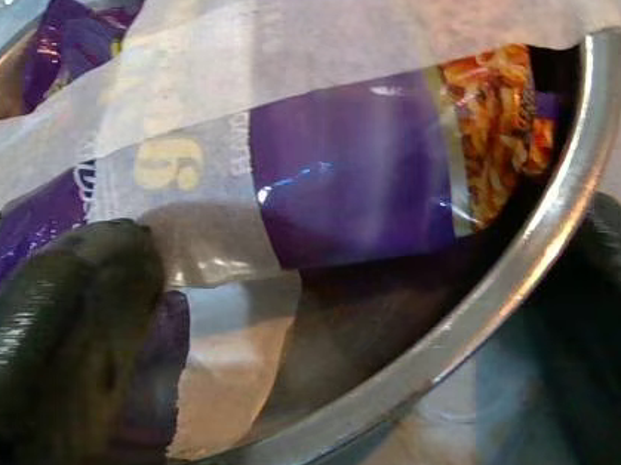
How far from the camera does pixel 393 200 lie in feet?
0.308

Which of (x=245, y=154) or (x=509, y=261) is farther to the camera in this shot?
(x=245, y=154)

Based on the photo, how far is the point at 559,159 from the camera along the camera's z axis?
86 mm

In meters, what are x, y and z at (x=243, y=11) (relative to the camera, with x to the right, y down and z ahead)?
(-0.013, -0.044, 0.115)

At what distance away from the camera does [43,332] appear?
0.209 ft

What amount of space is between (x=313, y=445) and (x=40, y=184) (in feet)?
0.259

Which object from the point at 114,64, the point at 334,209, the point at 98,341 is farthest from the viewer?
the point at 114,64

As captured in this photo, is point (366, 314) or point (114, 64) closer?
point (366, 314)

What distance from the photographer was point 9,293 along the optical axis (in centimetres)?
6.7

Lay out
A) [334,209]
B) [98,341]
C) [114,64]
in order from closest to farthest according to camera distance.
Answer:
[98,341], [334,209], [114,64]

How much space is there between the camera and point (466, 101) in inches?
3.64

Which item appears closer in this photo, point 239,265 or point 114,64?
point 239,265

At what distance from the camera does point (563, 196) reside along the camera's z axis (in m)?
0.080

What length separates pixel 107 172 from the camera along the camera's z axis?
0.110 m

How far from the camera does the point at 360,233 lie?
96 mm

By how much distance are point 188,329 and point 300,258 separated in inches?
1.00

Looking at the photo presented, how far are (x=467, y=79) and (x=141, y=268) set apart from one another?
0.059m

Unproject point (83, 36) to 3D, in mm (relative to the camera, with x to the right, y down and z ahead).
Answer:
(-56, -49, 145)

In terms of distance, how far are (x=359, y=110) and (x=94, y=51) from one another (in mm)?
78

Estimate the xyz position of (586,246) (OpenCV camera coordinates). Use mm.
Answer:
(36, 2, 79)

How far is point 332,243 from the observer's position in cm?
9.7

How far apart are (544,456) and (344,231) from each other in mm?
43

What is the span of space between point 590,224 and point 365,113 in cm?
3.7
